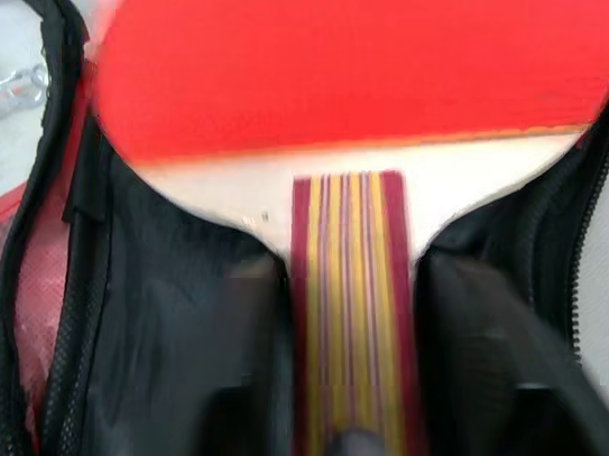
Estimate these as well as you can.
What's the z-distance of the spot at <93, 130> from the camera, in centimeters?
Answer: Depth: 13.5 cm.
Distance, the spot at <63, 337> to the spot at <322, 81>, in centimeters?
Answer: Approximately 9.3 cm.
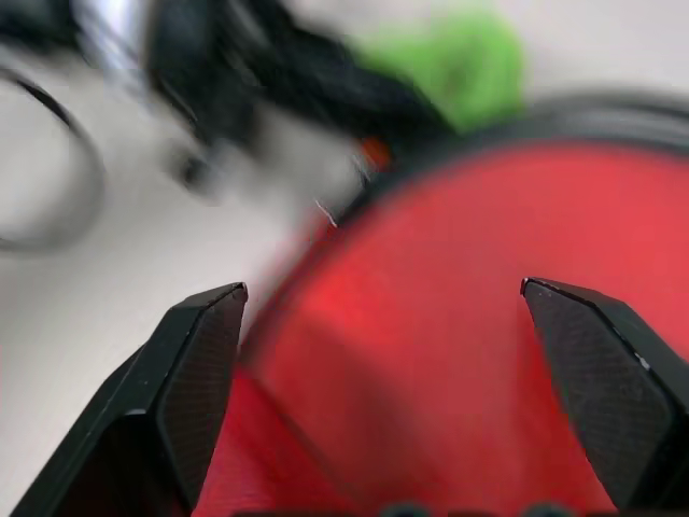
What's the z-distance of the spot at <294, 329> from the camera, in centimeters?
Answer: Depth: 13.2 cm.
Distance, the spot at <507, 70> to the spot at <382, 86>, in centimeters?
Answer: Approximately 5.3 cm.
